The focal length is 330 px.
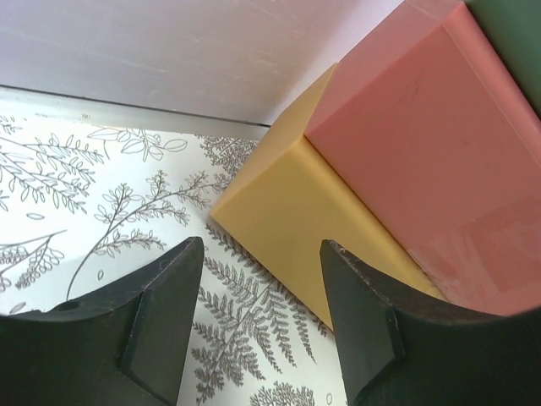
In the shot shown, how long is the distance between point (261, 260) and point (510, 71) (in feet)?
0.464

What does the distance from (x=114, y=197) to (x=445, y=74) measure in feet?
0.490

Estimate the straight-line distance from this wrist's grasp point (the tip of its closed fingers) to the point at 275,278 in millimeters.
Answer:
67

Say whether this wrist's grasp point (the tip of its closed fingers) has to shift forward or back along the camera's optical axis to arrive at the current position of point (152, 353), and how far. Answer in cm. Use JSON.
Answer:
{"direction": "back", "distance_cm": 6.3}

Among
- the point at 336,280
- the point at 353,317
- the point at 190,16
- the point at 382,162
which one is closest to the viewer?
the point at 353,317

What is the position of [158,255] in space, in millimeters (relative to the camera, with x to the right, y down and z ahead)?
(-51, 24, 160)

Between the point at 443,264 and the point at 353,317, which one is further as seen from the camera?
the point at 443,264

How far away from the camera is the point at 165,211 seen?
0.579ft

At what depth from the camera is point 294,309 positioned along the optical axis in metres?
0.207

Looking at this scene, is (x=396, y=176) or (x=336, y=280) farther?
(x=396, y=176)

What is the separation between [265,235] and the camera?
182 mm

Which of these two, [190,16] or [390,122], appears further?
[190,16]

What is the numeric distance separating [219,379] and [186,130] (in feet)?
0.567

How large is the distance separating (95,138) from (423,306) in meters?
0.165

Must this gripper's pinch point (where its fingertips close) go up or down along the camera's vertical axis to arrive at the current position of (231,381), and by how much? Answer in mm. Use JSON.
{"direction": "down", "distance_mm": 63}

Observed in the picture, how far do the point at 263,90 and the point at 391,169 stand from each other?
0.180 metres

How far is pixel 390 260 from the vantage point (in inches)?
6.53

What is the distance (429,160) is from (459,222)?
3.4cm

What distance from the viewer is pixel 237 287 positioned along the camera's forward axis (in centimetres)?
18.4

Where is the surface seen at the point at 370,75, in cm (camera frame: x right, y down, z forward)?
(4.2, -5.2, 13.1)

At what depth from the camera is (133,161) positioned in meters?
0.178

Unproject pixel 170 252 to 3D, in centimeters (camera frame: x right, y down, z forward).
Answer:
(-3.4, 1.7, 12.2)

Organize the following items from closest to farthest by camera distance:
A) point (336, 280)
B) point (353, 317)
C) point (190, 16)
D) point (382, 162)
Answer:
point (353, 317)
point (336, 280)
point (382, 162)
point (190, 16)

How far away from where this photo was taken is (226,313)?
6.70 inches

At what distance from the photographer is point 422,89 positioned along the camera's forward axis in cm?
12.2

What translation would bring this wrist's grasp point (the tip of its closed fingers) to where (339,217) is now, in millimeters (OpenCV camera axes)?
(38, -12, 12)

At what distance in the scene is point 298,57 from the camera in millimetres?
280
